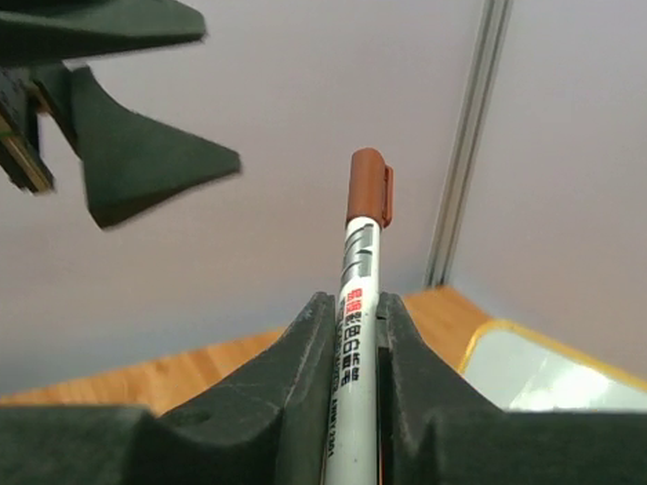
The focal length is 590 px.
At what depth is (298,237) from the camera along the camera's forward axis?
86.0cm

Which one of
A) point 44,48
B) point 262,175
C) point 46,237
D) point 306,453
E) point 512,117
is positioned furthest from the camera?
point 512,117

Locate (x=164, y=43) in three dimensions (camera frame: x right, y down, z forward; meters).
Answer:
(-0.057, -0.073, 0.221)

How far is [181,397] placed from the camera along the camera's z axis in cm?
71.7

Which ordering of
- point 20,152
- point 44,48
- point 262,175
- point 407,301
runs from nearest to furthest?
point 44,48 < point 20,152 < point 262,175 < point 407,301

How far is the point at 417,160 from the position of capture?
915 millimetres

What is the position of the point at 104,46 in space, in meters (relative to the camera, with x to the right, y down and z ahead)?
(-0.078, -0.070, 0.218)

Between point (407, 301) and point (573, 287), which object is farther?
point (407, 301)

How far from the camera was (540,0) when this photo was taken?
0.801 meters

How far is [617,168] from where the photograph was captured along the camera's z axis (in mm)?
739

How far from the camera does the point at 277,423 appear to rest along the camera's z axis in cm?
7.2

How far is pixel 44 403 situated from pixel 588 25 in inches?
31.81

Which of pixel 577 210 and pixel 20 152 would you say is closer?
pixel 20 152

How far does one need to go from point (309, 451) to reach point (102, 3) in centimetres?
19.7

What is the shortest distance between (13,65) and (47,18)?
2.1 cm

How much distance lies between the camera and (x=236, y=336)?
0.879 meters

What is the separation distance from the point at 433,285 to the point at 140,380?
0.525 m

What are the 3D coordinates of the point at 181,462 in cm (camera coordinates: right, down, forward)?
(-1.0, 1.6, 4.5)

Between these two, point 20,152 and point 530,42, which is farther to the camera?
point 530,42

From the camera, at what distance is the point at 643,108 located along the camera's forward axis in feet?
2.290

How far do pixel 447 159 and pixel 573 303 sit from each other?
30.0cm

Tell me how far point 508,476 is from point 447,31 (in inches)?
34.79

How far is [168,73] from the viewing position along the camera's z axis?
2.204 feet
